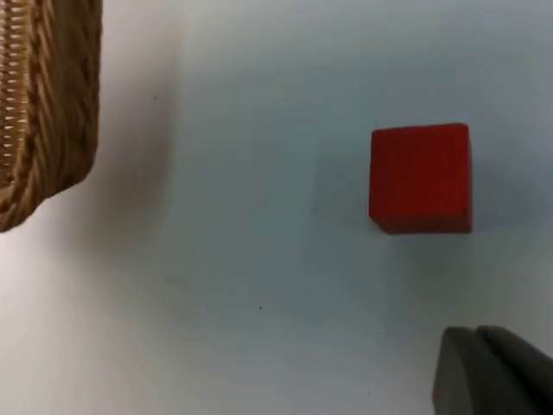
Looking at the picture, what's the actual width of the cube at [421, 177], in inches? Looks like 2.0 inches.
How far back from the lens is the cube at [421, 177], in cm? Close to 27.6 centimeters.
